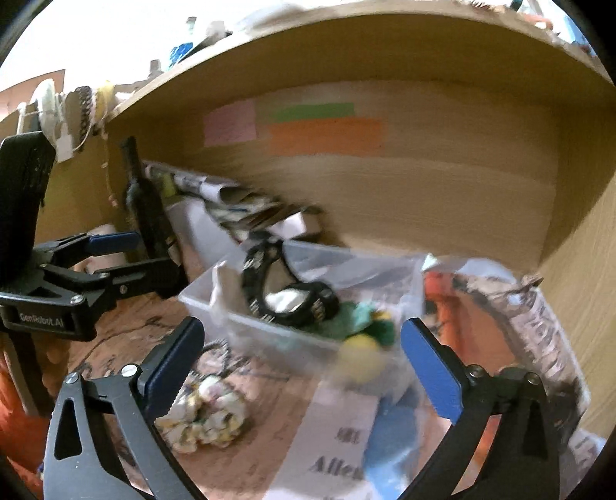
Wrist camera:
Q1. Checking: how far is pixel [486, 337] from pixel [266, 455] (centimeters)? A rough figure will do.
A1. About 30cm.

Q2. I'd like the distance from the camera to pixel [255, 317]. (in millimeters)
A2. About 217mm.

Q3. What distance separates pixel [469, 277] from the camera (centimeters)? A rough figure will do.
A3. About 35cm.

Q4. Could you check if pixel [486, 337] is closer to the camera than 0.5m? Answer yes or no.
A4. Yes.

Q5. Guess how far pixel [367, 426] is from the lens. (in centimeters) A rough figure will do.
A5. About 17cm.

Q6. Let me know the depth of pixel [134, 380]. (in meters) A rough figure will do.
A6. About 0.06m.

